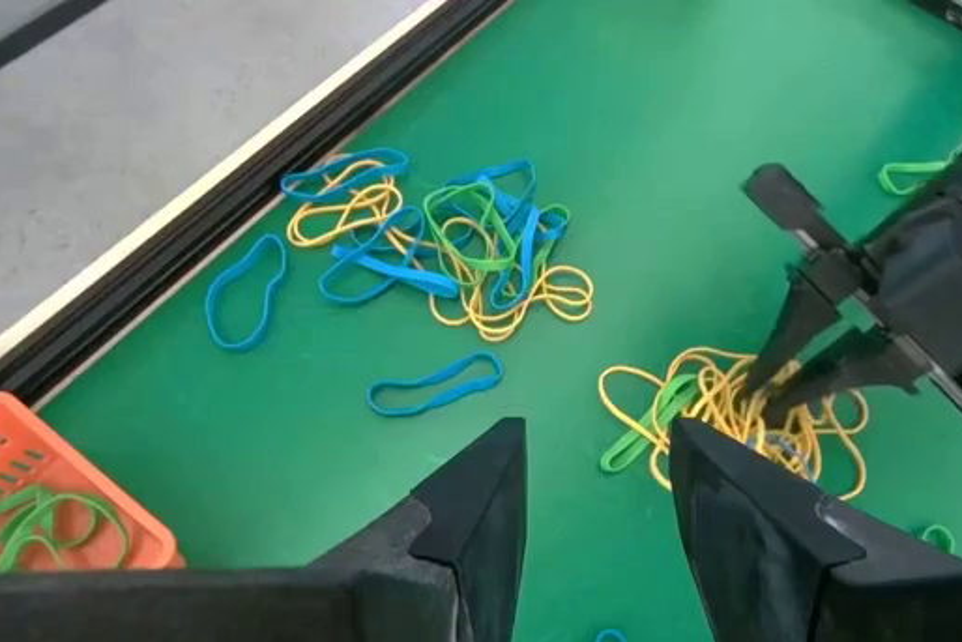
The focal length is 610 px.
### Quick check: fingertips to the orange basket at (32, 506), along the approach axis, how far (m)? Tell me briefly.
Around 0.147 metres to go.

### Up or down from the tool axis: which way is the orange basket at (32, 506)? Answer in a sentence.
Move down.

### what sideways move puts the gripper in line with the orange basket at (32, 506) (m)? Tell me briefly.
0.256 metres to the left or so.

